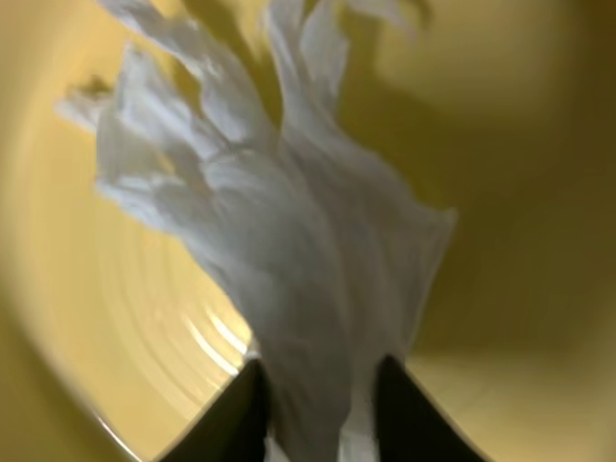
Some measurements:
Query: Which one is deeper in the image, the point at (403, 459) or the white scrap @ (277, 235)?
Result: The white scrap @ (277, 235), I'd say.
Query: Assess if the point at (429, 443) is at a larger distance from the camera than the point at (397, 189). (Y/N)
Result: N.
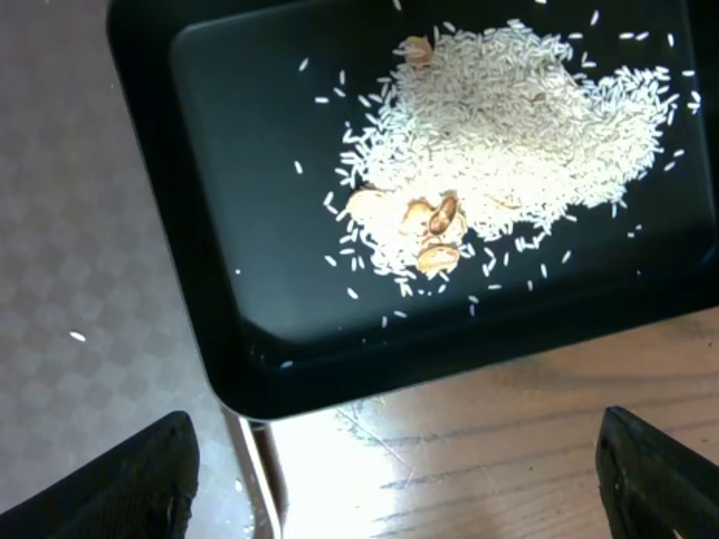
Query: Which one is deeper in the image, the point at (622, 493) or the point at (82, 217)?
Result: The point at (82, 217), I'd say.
